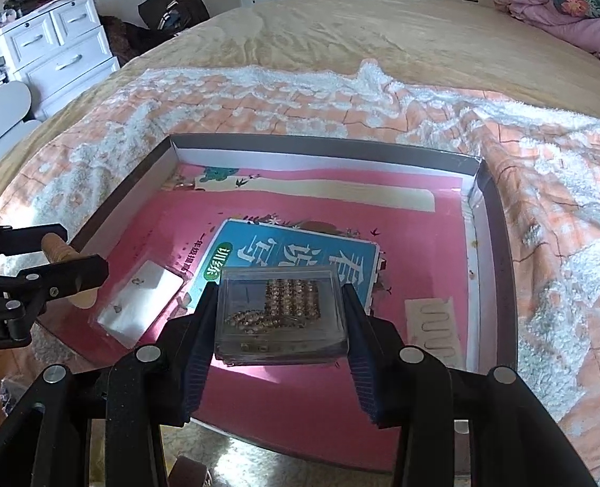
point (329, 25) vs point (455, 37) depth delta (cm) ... 10.0
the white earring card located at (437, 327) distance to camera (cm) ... 14.9
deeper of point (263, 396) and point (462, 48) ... point (462, 48)
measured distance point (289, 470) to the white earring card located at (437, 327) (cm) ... 10.7
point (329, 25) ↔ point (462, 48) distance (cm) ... 35.9
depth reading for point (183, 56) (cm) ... 65.7
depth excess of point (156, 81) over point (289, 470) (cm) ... 40.1
